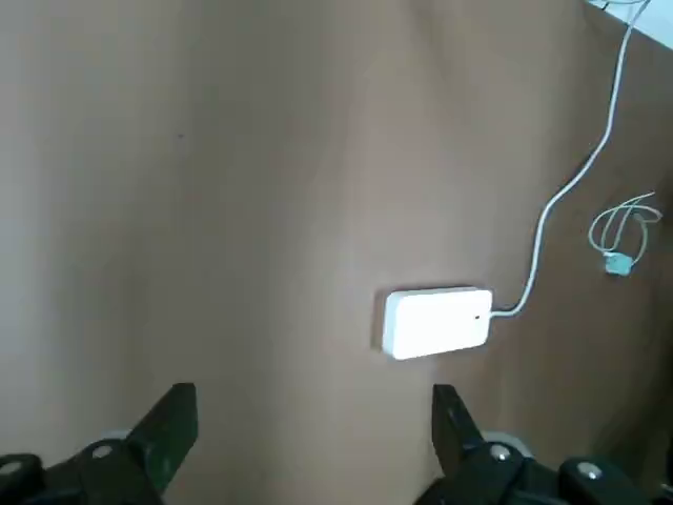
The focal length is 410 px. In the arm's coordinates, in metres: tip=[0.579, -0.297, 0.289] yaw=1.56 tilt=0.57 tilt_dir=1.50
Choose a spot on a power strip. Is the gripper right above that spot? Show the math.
Power strip: pixel (436, 321)
Where the gripper would land: (174, 271)
Offset right in the picture ≈ 0.331 m
Offset up in the picture ≈ -0.102 m
Picture right, in the arm's axes = (cos(yaw), sin(yaw)) = (cos(1.56), sin(1.56)) = (0.011, 1.000)
Picture up, in the arm's axes = (-sin(yaw), cos(yaw)) = (-1.000, 0.011)
Move = offset right * picture right + offset up * picture up = 0.331 * (0.011, 1.000) + (-0.102) * (-1.000, 0.011) = (0.106, 0.330) m
Goal = tip + move = (0.579, -0.297) + (0.106, 0.330) = (0.685, 0.033) m
Length of the move = sqrt(0.106^2 + 0.330^2) = 0.347 m
Lined up (within 0.02 m)? 0.347 >= 0.02, so no
